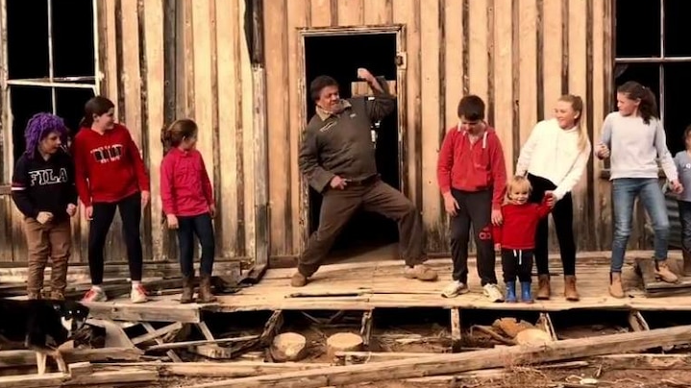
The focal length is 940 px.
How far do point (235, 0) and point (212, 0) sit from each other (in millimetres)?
238

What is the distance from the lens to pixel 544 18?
9075mm

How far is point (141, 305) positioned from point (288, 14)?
132 inches

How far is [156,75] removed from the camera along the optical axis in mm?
9538

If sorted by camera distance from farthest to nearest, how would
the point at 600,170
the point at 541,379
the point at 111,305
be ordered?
1. the point at 600,170
2. the point at 111,305
3. the point at 541,379

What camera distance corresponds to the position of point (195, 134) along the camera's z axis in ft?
25.8

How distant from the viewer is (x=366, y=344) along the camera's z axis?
22.5 feet

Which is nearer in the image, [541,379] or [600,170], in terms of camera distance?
[541,379]

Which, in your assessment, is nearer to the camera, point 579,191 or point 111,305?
point 111,305

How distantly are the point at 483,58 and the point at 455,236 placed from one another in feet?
7.36

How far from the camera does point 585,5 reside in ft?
29.7

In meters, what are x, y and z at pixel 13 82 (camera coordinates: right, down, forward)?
(-3.45, -1.17, 9.83)

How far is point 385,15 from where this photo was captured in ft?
30.2

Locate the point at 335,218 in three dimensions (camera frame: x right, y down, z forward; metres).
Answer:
(-0.09, 0.22, 8.33)

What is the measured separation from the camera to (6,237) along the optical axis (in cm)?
992

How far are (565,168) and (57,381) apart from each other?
4.09 m

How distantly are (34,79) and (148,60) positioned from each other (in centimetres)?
130

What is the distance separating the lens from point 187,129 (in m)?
7.76

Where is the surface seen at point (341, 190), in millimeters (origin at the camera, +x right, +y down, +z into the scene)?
(-34, -30, 8347)

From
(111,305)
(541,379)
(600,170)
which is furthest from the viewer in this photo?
(600,170)

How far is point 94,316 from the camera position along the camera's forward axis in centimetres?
756

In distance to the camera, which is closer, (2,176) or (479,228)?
(479,228)

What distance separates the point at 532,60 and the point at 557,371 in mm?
3810
